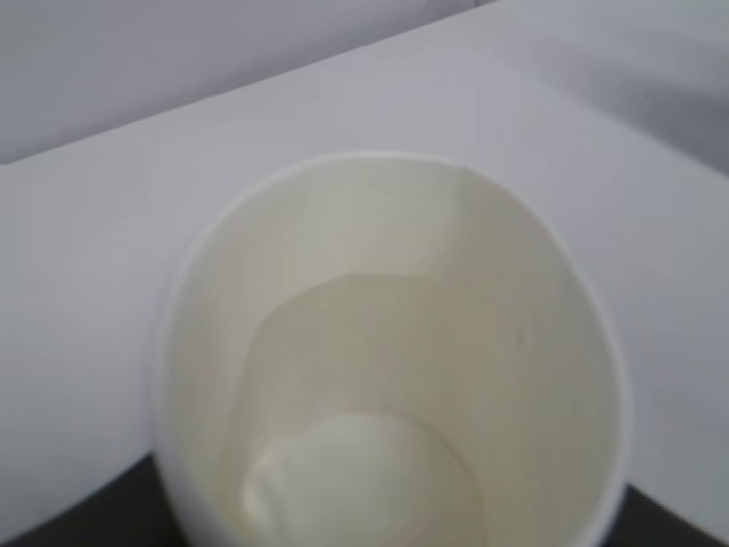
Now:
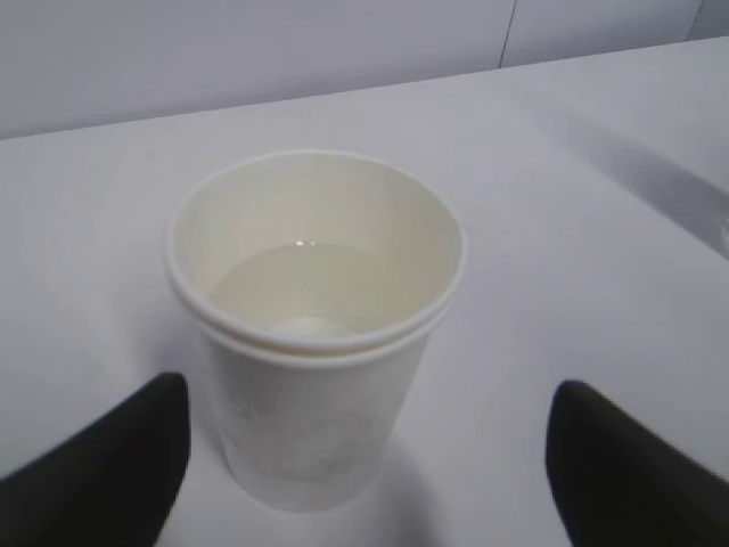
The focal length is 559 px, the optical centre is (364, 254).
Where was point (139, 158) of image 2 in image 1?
[77, 196]
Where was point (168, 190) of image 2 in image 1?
[116, 234]
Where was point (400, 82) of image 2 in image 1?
[370, 43]
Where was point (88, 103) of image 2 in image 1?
[4, 136]
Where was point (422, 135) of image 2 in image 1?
[408, 105]
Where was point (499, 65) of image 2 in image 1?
[475, 3]
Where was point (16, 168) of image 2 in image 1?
out of view
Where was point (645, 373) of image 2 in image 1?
out of view
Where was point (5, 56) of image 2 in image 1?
out of view
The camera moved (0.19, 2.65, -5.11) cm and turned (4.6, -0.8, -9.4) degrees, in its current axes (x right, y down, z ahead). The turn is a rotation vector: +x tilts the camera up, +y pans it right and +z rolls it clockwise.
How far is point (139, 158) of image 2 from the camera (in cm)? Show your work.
Same point in image 1: (77, 196)
Lens distortion: small
Without the rotation = (77, 196) rotated by (-4.6, 0.8, 9.4) degrees = (99, 196)
Disparity in x = 99 - 139 = -40 px
Pixels from centre = 99 - 364 = -265 px
Depth = (focal length * move right - pixels from centre * move ahead) / disparity = (559 * 0.19 - (-265) * (-5.11)) / (-40) = (106.21 - 1354.15) / (-40) = -1247.94 / (-40) = 31.2 cm
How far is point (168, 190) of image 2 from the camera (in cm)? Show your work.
Same point in image 1: (116, 234)
Lens distortion: small
Without the rotation = (116, 234) rotated by (-4.6, 0.8, 9.4) degrees = (129, 239)
Disparity in y = 239 - 190 = 49 px
Pixels from centre = 239 - 254 = -15 px
Depth = (focal length * move down - pixels from centre * move ahead) / disparity = (559 * 2.65 - (-15) * (-5.11)) / 49 = (1481.35 - 76.65) / 49 = 1404.7 / 49 = 28.7 cm
